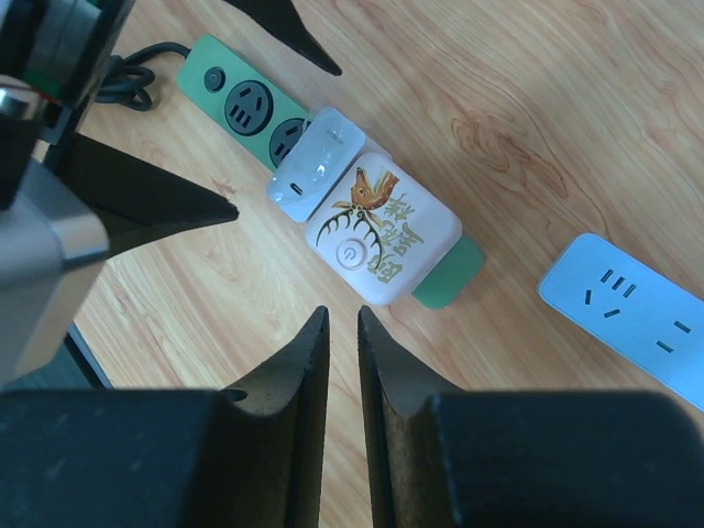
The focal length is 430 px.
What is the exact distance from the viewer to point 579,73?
243 millimetres

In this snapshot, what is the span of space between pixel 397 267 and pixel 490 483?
0.538 ft

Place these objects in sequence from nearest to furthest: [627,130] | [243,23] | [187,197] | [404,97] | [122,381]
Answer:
1. [187,197]
2. [627,130]
3. [404,97]
4. [243,23]
5. [122,381]

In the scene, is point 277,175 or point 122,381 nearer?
point 277,175

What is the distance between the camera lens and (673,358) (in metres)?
0.210

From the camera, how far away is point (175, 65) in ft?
1.112

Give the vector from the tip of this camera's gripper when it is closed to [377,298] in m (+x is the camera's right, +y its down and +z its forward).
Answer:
(0.015, -0.004, 0.047)

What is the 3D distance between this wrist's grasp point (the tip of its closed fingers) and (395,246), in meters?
0.056

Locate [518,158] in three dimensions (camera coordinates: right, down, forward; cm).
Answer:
(10.3, -6.2, 25.6)

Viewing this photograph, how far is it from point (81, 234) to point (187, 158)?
29.5 cm

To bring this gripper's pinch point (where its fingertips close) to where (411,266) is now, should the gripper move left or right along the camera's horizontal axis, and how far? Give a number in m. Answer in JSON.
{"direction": "right", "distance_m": 0.030}

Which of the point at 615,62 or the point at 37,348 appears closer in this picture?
the point at 37,348

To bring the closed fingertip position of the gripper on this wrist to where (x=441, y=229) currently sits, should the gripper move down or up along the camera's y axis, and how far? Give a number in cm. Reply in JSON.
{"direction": "up", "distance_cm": 3.5}

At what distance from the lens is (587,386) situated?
0.249m

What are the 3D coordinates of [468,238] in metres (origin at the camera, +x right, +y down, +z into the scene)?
(0.068, -0.013, 0.239)

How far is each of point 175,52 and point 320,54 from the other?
0.716ft

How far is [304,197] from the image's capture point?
211 mm

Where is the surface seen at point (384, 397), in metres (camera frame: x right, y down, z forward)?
(0.007, 0.024, 0.075)

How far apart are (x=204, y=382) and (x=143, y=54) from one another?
26.9 centimetres

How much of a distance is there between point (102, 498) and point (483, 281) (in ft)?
0.846

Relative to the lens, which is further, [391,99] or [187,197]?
[391,99]

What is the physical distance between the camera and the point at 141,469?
30 millimetres

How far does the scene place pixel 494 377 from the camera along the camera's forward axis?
266 mm

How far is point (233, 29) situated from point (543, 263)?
27.7 centimetres

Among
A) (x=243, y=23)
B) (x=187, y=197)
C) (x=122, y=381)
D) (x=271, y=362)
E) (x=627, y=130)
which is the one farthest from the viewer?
(x=122, y=381)

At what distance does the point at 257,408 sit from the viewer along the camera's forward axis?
6.8 cm

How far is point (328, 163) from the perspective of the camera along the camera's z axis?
0.673 ft
